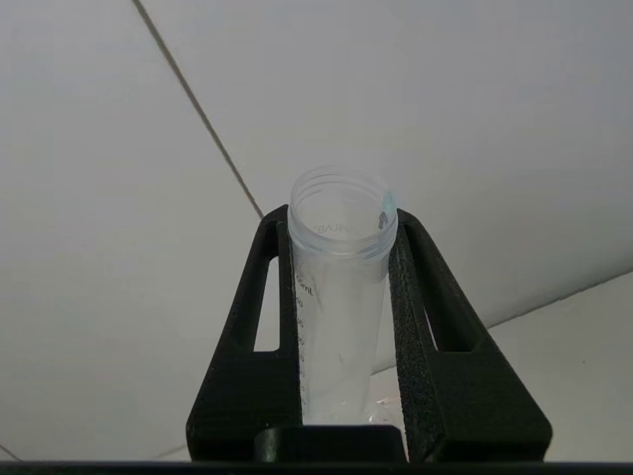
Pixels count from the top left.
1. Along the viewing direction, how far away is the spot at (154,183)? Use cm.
approximately 36.3 cm
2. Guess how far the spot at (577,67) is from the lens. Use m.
approximately 0.361 m
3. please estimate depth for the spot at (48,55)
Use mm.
approximately 306 mm
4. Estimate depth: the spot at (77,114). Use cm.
approximately 32.9 cm
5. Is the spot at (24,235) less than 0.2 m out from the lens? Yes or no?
no
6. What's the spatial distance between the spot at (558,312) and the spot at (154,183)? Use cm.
approximately 43.4 cm
